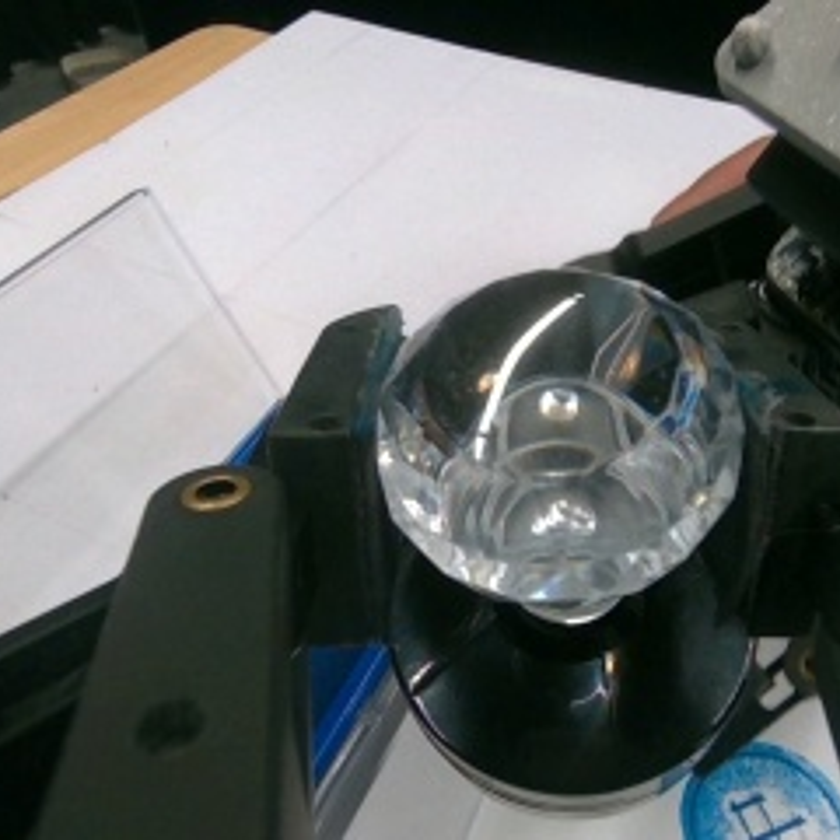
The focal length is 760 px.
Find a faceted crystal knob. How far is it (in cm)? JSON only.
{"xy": [561, 411], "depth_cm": 9.3}
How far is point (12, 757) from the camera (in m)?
0.064
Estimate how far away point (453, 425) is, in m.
0.092
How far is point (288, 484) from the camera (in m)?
0.082
